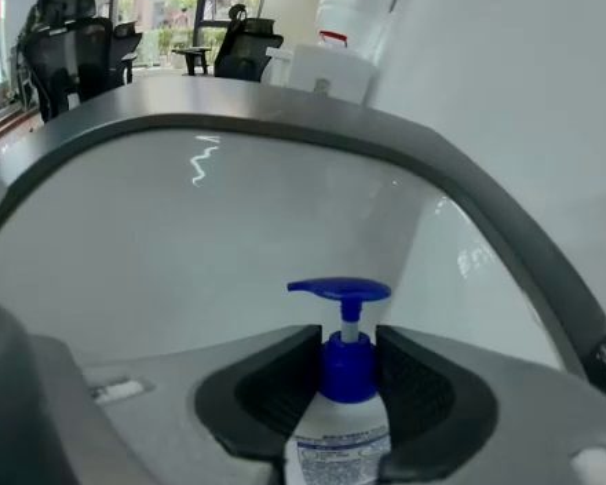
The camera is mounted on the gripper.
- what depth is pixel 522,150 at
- 14.0 cm
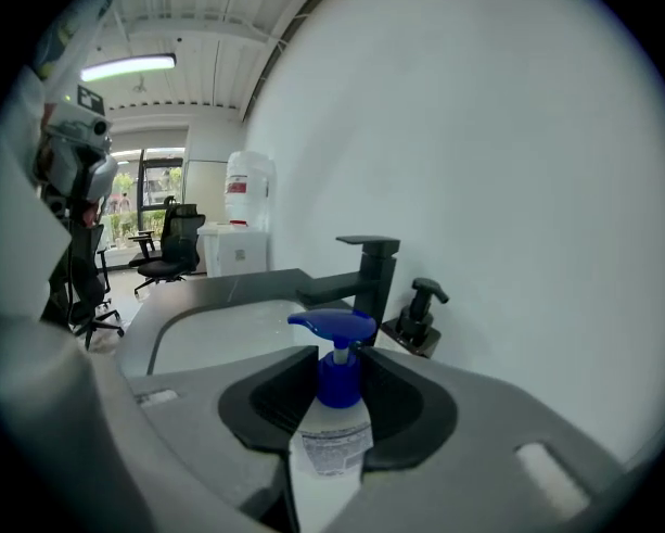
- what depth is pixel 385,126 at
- 27.0 cm
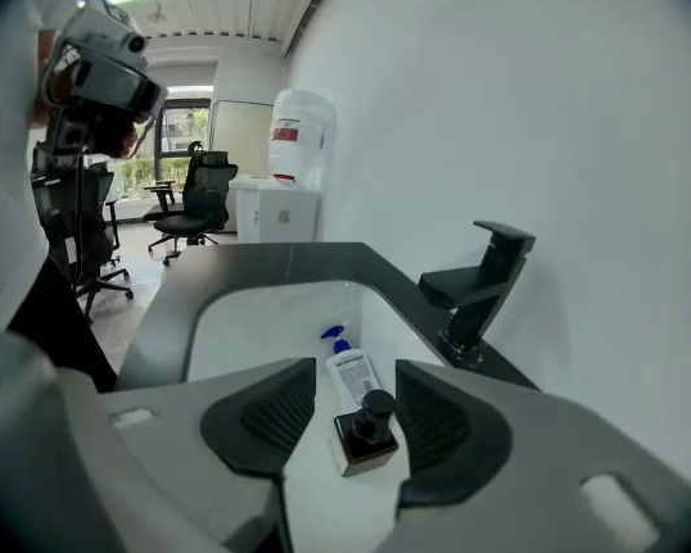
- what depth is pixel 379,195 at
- 51.7 cm
